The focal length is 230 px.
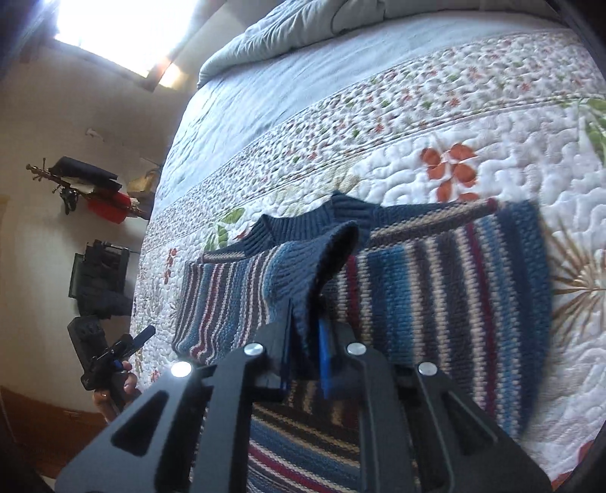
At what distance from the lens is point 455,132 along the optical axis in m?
0.18

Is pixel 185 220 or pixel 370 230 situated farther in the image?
pixel 185 220

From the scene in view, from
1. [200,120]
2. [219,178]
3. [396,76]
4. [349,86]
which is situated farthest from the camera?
[200,120]

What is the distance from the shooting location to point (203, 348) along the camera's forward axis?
1.006ft

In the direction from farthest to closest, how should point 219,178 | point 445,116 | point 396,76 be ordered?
point 219,178
point 396,76
point 445,116

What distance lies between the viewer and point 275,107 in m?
0.45

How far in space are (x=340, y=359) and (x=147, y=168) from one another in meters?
3.00

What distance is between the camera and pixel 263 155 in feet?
1.34

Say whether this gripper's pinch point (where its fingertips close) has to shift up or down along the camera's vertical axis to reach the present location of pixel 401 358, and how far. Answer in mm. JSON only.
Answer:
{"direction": "down", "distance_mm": 46}

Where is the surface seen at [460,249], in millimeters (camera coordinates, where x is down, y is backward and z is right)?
(0, -141, 112)

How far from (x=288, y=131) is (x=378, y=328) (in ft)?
1.15

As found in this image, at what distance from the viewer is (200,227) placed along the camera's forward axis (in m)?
0.49

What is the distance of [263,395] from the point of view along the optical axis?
0.222 feet

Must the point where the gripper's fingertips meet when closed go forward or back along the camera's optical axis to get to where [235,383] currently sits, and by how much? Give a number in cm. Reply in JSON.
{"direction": "back", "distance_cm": 6.7}

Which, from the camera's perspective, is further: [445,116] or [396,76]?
[396,76]

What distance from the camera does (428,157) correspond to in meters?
0.19

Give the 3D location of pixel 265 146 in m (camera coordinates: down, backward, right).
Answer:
(-0.198, -0.417, -0.077)

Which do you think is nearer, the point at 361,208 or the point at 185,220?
the point at 361,208

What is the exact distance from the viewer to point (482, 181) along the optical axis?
152 mm

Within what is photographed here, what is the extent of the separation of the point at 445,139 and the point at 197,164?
709mm

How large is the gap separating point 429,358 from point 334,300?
97 mm

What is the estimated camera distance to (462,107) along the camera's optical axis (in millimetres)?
172

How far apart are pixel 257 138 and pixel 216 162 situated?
0.612 ft

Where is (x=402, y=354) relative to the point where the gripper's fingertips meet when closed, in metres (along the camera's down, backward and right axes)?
(0.042, -0.022, 0.072)

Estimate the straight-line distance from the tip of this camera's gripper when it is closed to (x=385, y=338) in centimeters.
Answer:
7.8

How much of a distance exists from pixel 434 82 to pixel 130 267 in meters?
2.23

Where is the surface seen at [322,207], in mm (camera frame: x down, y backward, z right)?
(-47, -261, 20)
